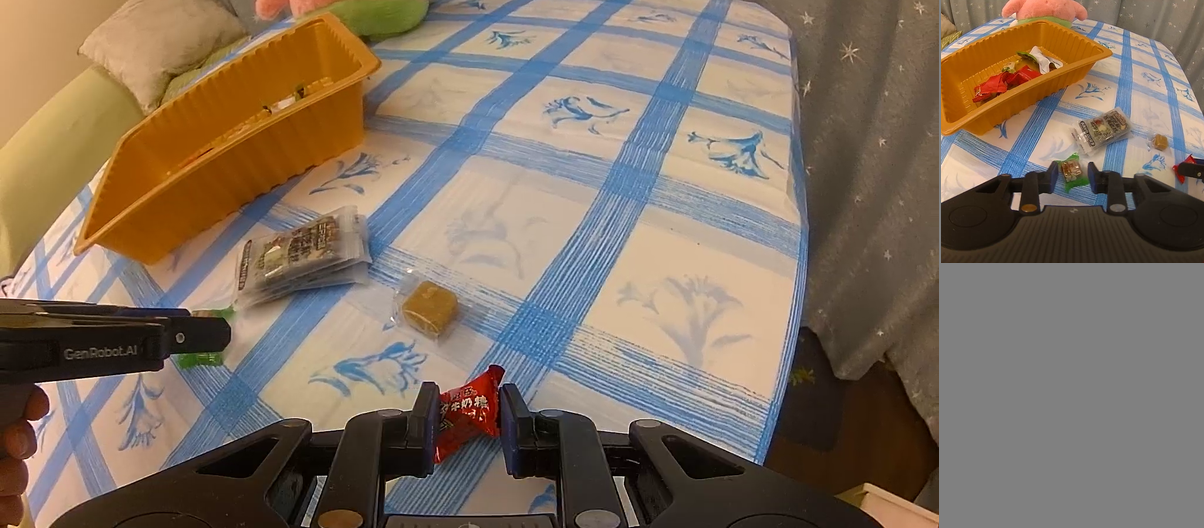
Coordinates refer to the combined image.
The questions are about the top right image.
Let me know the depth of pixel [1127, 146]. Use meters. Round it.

0.20 meters

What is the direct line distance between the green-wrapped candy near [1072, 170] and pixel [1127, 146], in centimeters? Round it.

9 centimeters

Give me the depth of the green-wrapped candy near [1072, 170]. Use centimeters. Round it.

16 centimeters

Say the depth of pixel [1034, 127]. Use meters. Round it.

0.20 meters

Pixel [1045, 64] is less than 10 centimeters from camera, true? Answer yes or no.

No

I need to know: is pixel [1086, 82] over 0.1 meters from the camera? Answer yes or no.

Yes

